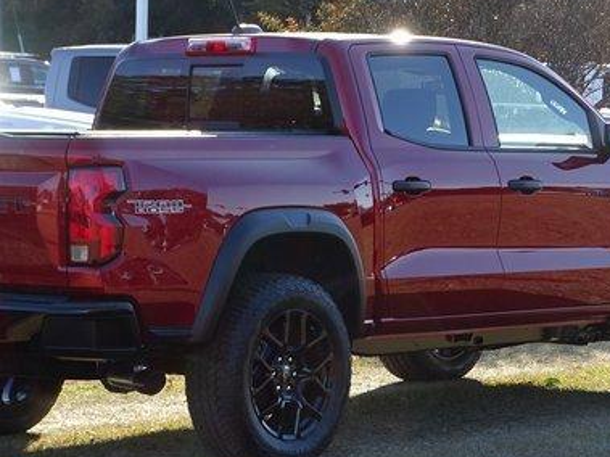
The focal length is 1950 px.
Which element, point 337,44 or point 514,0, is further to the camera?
point 514,0

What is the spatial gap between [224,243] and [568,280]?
2341mm

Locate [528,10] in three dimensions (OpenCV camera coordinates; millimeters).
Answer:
(2115, -2061, 18448)

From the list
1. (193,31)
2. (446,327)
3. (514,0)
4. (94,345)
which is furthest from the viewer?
(193,31)

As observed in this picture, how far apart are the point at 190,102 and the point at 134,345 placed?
1906mm

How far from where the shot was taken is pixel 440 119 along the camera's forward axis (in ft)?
29.8

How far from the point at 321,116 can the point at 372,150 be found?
31 centimetres

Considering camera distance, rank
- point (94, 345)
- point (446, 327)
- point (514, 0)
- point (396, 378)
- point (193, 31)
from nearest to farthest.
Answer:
point (94, 345) → point (446, 327) → point (396, 378) → point (514, 0) → point (193, 31)

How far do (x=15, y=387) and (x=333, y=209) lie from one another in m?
1.94

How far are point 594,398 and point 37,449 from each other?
3.26 metres

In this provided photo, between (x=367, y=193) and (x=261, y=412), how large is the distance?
3.48 ft

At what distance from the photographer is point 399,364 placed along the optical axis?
11.1 metres

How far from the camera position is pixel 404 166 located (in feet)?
28.4

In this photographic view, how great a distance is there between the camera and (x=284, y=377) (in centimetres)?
824

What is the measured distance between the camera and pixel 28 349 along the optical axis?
7.86m

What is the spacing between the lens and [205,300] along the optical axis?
7.75m

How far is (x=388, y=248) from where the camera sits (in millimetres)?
8603

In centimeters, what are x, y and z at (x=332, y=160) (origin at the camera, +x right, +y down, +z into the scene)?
(12, -29, 835)

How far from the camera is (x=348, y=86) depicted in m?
8.66

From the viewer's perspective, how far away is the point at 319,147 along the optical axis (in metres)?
8.34

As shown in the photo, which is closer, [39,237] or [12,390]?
[39,237]

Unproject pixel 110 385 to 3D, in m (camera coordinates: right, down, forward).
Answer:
(-0.82, 0.66, 8.24)

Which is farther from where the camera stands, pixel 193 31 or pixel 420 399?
pixel 193 31
